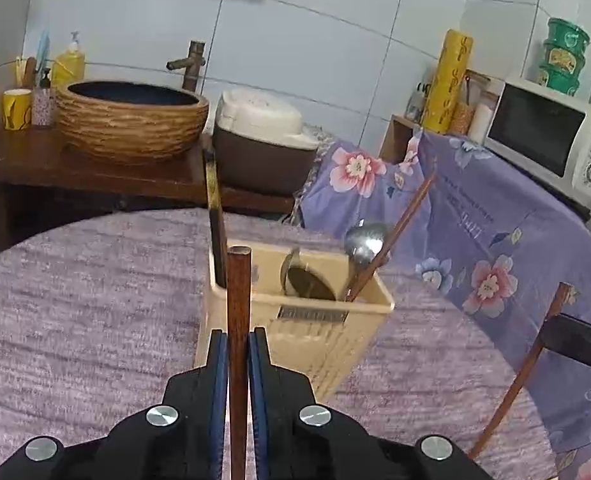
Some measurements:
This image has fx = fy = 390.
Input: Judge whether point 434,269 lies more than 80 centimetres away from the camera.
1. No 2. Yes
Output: 2. Yes
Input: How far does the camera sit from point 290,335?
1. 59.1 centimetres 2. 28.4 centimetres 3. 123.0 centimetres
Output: 2. 28.4 centimetres
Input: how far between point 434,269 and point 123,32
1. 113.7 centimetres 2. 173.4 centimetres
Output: 1. 113.7 centimetres
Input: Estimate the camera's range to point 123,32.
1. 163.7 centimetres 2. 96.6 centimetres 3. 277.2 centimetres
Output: 2. 96.6 centimetres
